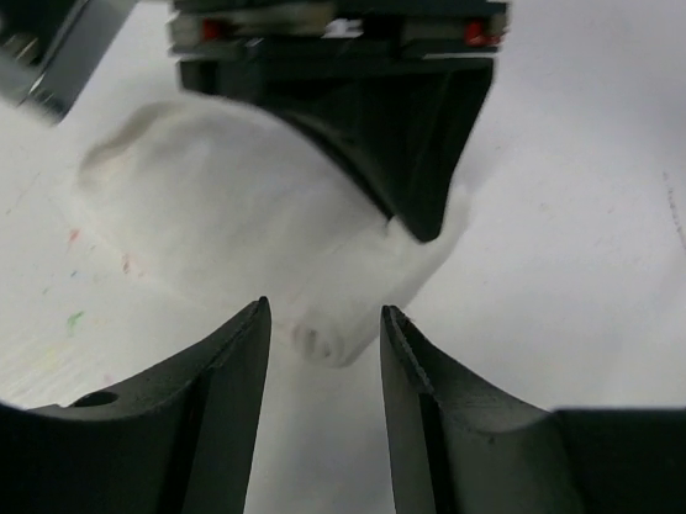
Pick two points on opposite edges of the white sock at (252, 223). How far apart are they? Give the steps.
Physical span ≈ 17.2 cm
Opposite edges: (82, 160), (419, 285)
Span in pixels = √((419 - 82)² + (285 - 160)²) = 359 px
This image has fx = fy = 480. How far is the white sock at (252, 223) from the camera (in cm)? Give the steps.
Depth = focal length × physical span / span in pixels = 480 × 17.2 / 359 = 23.0 cm
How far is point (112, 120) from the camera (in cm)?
23.9
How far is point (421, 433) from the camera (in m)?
0.07
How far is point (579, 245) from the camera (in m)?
0.26
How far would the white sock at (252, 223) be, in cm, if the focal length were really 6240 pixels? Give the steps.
Depth = focal length × physical span / span in pixels = 6240 × 17.2 / 359 = 299.0 cm
